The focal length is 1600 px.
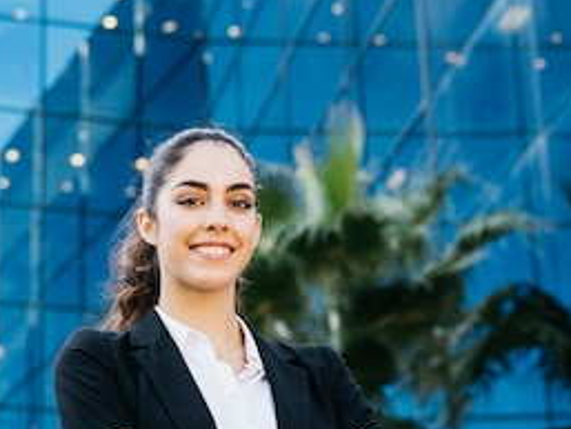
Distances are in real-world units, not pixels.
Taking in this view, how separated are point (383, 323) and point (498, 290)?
69.2 inches

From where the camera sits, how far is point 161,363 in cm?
249

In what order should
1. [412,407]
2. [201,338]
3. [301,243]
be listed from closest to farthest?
[201,338] → [301,243] → [412,407]

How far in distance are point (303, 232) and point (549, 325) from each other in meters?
2.57

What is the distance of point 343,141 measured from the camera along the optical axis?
1370cm

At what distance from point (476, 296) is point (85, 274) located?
369 inches

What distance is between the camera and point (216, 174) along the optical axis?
2596 mm

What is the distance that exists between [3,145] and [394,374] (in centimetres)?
1160

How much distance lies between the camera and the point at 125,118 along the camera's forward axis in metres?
24.7

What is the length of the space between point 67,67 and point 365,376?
1233 centimetres

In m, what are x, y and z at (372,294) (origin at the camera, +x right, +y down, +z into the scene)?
(0.73, 0.67, 13.47)

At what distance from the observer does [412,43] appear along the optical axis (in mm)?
18815

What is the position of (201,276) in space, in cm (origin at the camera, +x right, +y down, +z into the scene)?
(-14, 10, 257)

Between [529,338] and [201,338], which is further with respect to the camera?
[529,338]

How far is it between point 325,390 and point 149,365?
12.9 inches

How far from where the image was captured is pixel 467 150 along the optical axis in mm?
16541

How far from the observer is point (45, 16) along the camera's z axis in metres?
24.8

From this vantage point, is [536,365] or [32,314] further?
[32,314]

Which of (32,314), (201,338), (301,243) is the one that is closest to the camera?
(201,338)

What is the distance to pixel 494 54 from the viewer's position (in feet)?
52.8

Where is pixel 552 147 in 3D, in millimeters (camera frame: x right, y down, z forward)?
(2393, -597, 14538)

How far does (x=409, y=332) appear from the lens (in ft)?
44.9

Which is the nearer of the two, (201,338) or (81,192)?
(201,338)
